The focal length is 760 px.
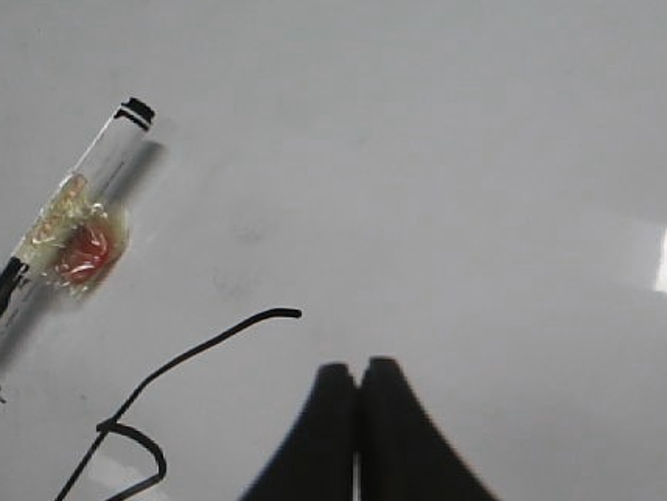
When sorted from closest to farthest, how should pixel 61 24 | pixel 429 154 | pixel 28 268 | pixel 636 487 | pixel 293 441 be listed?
pixel 293 441 < pixel 636 487 < pixel 429 154 < pixel 28 268 < pixel 61 24

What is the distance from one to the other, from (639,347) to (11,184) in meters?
0.295

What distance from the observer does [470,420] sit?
244 mm

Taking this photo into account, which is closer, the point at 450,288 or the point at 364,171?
the point at 450,288

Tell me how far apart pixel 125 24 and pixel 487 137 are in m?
0.213

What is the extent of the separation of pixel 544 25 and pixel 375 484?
244 millimetres

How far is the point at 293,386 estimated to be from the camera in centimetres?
27.4

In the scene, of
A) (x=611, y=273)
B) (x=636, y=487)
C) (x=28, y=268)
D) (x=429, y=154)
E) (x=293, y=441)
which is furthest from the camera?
(x=28, y=268)

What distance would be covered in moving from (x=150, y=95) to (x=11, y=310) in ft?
0.377

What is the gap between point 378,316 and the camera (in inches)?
10.59

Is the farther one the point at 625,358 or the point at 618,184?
the point at 618,184

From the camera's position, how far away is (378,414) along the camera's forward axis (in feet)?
0.314

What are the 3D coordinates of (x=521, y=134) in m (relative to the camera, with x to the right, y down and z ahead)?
(0.069, -0.042, 0.274)

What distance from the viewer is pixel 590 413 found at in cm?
23.0

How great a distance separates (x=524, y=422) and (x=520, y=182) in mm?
83

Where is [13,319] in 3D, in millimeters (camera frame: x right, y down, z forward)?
(-135, 29, 332)

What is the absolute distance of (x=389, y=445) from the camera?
8.9 cm

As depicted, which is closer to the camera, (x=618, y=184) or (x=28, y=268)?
(x=618, y=184)

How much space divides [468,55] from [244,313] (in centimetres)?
13.4

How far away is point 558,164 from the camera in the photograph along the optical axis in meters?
0.264

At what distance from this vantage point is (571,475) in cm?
22.7

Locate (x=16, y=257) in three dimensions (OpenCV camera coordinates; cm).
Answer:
(-13.2, 0.3, 32.5)

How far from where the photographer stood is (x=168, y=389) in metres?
0.293
